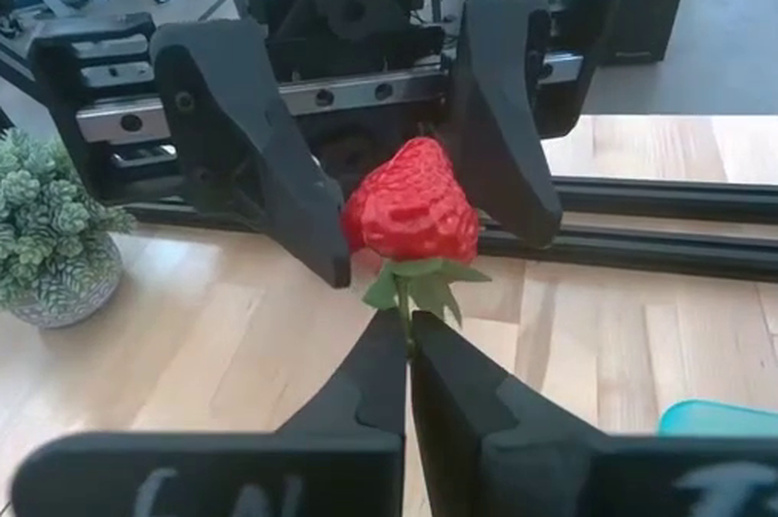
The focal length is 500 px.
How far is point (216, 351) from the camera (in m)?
0.357
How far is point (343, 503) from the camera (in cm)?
3.5
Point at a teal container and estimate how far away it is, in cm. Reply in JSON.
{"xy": [697, 418], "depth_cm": 20.3}
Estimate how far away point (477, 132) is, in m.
0.141
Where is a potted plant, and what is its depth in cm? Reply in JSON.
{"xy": [9, 243], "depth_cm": 30.7}
